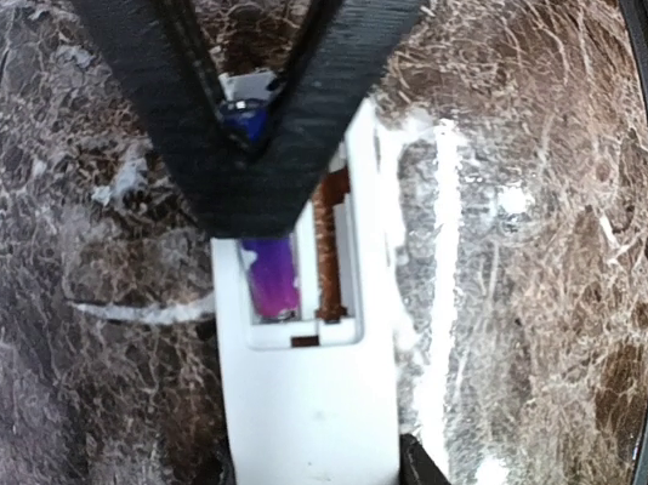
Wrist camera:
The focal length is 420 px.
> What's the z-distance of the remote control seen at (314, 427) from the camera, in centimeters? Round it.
8cm
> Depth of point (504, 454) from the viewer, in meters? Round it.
0.10m
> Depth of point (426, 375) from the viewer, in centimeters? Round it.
10cm
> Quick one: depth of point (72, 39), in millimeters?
105mm
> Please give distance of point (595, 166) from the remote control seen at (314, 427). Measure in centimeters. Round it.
11cm
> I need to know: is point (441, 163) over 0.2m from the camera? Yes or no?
No
